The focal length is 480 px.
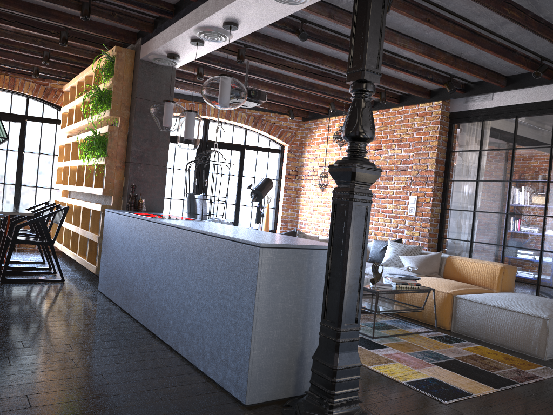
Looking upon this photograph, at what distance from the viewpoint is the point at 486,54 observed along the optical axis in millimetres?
4784

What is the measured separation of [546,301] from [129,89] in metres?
4.57

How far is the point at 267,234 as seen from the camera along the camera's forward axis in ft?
10.5

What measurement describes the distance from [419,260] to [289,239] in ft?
10.1

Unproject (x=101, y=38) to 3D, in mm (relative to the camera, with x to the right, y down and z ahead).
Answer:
(-1966, -1934, 5390)

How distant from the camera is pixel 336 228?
2.39 meters

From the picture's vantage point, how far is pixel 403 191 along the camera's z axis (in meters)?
6.58

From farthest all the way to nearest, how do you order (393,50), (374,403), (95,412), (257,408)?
(393,50)
(374,403)
(257,408)
(95,412)

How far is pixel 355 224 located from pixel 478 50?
3270mm

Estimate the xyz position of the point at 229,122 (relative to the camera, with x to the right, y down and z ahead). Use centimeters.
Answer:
(-82, -154, 839)

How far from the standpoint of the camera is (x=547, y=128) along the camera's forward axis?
17.2 feet

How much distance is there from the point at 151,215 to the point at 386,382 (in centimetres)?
247

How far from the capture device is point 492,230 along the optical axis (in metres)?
5.68

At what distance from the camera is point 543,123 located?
5276mm

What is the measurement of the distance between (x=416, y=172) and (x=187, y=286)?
4.25m

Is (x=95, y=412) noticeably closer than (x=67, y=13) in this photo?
Yes

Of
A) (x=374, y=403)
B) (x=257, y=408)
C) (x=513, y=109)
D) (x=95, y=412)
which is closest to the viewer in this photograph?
(x=95, y=412)

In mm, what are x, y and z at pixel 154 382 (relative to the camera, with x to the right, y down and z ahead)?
(-675, 951, 2655)

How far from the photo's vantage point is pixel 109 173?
5009mm

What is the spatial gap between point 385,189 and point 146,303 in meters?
4.19

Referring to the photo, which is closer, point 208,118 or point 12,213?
point 12,213

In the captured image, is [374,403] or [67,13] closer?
[374,403]

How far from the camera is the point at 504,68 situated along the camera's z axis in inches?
202
